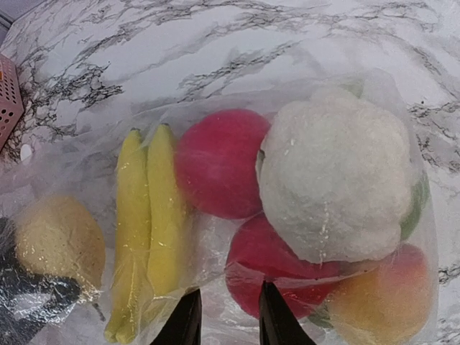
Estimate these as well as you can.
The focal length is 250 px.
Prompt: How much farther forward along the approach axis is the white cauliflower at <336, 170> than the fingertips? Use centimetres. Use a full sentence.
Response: In the pointing direction, the distance still to close between the jaws and the white cauliflower at <336, 170> is 3.2 centimetres.

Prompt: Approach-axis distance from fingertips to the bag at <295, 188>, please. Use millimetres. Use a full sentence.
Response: The forward offset of the bag at <295, 188> from the gripper's fingertips along the gripper's pointing direction is 34 millimetres.

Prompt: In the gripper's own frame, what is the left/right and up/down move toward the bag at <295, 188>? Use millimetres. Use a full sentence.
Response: The in-plane displacement from the gripper axis to the bag at <295, 188> amounts to 30 millimetres right and 31 millimetres up.

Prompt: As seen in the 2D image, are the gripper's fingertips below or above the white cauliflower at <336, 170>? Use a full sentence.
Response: In the 2D image, the gripper's fingertips are below the white cauliflower at <336, 170>.

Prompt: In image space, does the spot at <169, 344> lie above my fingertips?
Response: No.

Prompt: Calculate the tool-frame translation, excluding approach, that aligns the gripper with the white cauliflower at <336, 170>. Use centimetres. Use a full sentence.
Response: The alignment correction needed for the white cauliflower at <336, 170> in the gripper frame is 4.8 centimetres right and 4.1 centimetres up.

